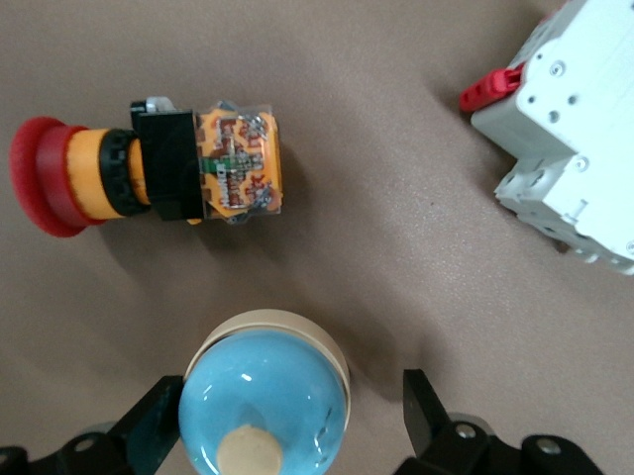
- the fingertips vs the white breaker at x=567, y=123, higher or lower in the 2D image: Lower
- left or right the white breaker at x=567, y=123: Right
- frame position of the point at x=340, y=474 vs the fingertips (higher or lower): Lower
